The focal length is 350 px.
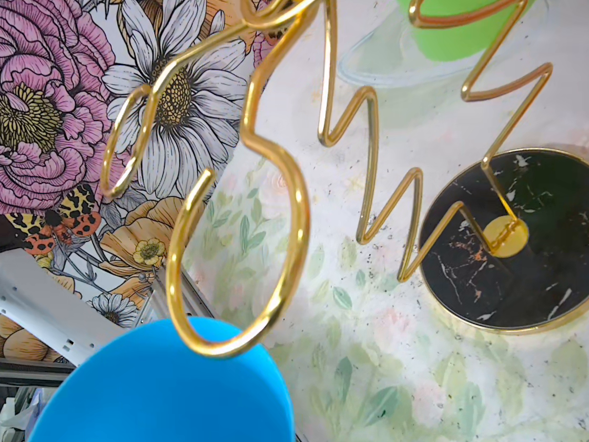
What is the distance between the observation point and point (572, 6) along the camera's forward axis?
37.0cm

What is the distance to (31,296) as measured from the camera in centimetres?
39.9

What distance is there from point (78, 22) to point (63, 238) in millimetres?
326

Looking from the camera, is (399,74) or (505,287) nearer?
(505,287)

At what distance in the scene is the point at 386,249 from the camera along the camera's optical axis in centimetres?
40.6

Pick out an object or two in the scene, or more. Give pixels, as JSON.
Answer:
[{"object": "bowl", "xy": [148, 435]}]

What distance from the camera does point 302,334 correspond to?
444 millimetres

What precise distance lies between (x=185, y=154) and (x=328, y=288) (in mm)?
427

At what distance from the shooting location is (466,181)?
13.85 inches

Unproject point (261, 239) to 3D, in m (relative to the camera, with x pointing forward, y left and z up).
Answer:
(0.563, 0.053, -0.031)

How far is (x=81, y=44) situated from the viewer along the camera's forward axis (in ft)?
1.895

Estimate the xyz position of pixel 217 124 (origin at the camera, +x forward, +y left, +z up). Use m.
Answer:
(0.737, 0.153, 0.173)

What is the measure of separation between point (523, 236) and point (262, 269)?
345 mm

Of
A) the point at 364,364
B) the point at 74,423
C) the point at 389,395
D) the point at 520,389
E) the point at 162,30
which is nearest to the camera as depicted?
the point at 74,423

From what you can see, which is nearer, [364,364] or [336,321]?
[364,364]

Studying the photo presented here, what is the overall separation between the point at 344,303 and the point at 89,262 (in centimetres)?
52.6

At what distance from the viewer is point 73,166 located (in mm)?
616

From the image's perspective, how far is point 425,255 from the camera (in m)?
0.351
